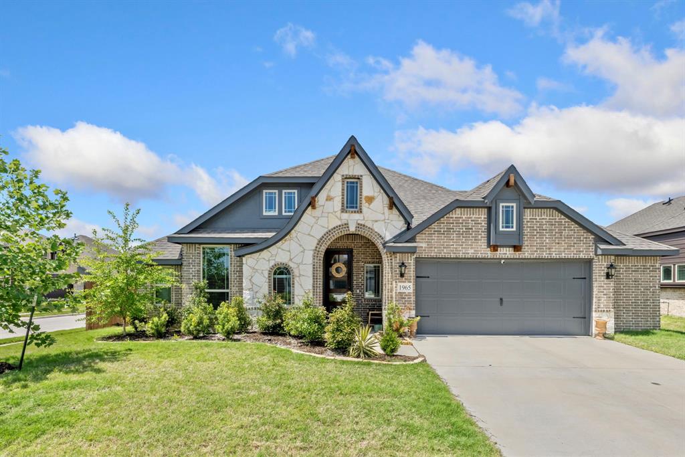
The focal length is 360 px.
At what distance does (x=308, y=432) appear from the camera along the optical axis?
4.93m

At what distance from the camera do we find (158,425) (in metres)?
5.07

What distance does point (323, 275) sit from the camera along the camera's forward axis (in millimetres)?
14086

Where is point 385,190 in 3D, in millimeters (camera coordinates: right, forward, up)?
(1510, 12758, 1335)

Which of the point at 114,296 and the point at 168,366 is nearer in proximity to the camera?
the point at 168,366

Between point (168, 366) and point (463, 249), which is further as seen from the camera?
point (463, 249)

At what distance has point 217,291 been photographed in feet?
44.0

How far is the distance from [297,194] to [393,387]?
9449mm

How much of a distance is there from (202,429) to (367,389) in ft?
9.16

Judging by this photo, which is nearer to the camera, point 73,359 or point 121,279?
point 73,359

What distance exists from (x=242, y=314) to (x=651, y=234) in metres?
25.8

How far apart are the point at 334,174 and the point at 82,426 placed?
9645 millimetres

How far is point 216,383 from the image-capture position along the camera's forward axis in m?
6.66

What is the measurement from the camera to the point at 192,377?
6984 mm

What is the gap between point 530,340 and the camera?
37.7 ft

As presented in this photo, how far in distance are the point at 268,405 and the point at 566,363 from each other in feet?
24.1

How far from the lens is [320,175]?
48.0 ft

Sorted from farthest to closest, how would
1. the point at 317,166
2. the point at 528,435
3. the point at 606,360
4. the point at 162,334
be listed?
the point at 317,166
the point at 162,334
the point at 606,360
the point at 528,435

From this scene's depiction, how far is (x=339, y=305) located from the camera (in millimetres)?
14609

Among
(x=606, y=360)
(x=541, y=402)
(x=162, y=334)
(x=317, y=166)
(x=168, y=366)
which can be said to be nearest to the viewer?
(x=541, y=402)

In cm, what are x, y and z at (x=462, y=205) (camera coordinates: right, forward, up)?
(398, 1208, 75)

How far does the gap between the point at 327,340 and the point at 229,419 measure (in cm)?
428

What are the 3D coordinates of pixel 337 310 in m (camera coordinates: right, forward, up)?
(-0.13, 9.51, -2.15)
